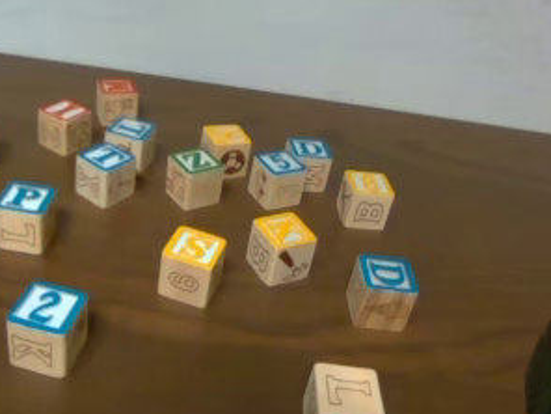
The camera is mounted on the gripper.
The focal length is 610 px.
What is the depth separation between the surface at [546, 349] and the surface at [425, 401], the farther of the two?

About 22.5 cm.

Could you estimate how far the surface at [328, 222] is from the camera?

Roughly 44.2 cm from the viewpoint.

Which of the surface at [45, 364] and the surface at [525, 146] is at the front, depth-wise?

Closer: the surface at [45, 364]

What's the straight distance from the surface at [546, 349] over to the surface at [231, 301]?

Estimated: 26.8 cm.

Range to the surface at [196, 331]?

Roughly 33.1 cm.

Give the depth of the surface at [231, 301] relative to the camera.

It's 35.5 cm away.

